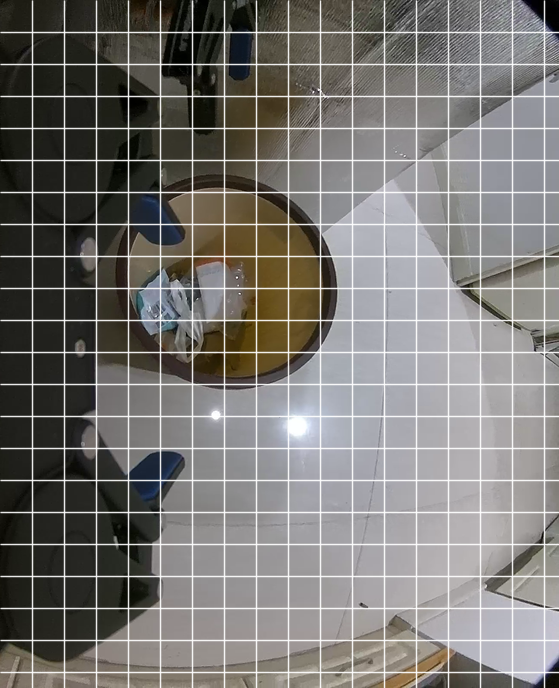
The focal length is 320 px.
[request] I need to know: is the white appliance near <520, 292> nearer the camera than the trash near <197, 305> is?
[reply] no
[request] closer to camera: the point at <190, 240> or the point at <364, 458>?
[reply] the point at <190, 240>
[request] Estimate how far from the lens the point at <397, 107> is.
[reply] 10.7 in
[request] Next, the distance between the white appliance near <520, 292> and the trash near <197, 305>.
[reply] 37.7 in
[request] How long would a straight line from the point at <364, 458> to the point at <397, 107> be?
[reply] 25.9 in
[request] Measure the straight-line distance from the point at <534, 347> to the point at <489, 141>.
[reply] 37.0 in
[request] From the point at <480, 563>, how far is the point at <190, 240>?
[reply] 55.8 in
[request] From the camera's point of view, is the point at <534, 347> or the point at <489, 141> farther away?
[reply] the point at <534, 347>
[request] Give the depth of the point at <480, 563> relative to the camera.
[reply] 31.8 in
